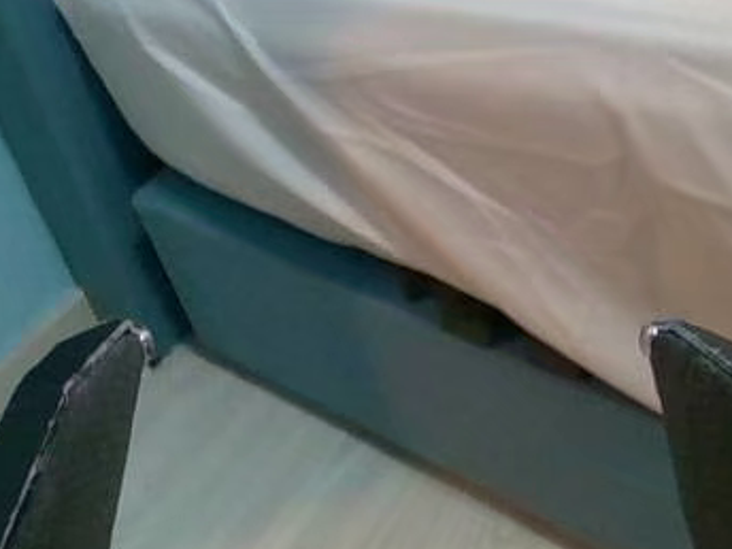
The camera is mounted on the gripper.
Question: Depth to pixel (179, 479), please. (Unit: inches) Reply in plain English.
Answer: Maybe 32.4 inches.

Question: Compute the depth of pixel (275, 45) in camera coordinates. (Unit: inches) Reply in plain English.
Answer: Roughly 20.4 inches.

Question: Determine whether pixel (309, 73) or pixel (292, 205) is closer to the camera. Reply in plain English.
Answer: Pixel (309, 73), by the look of it.

Question: Would pixel (684, 92) be more than 30 inches from the camera in this shot?
Answer: no

Question: From this vantage point, how far off is pixel (3, 294) in inches? Reply in plain English.
Answer: 31.5 inches.

Question: How far are pixel (194, 103) and pixel (275, 45) from each other in inches? Reply in plain English.
Answer: Somewhere around 4.0 inches.

